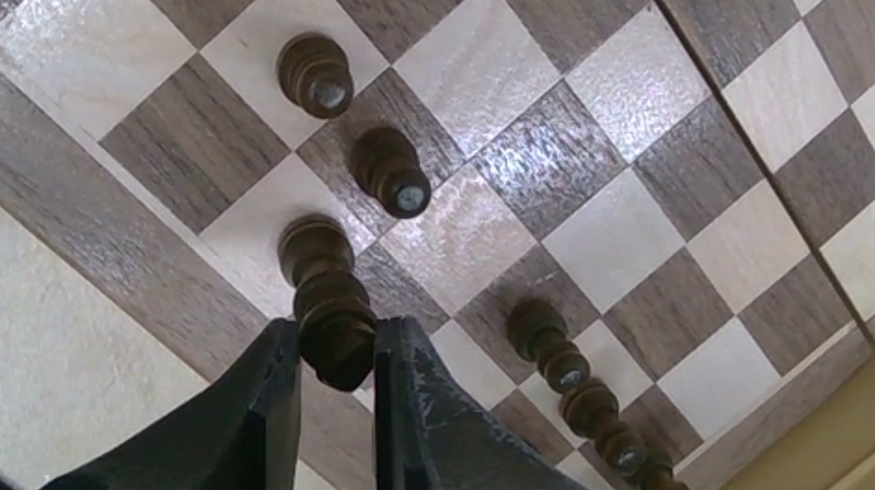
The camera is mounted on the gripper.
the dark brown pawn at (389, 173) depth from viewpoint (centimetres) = 16.9
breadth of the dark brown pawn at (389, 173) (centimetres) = 1.4
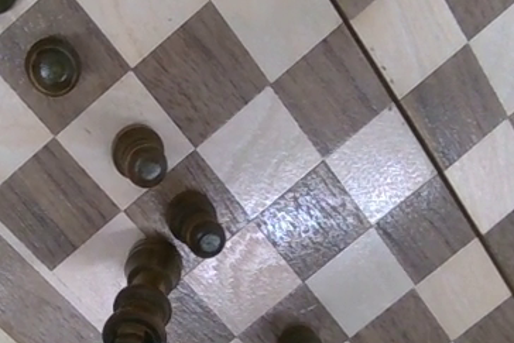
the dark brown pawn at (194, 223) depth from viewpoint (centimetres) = 17.5
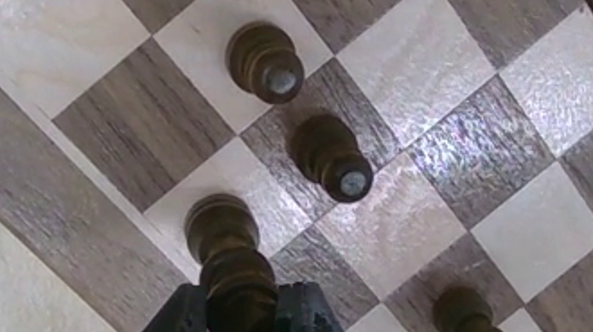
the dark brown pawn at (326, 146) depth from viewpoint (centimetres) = 17.7
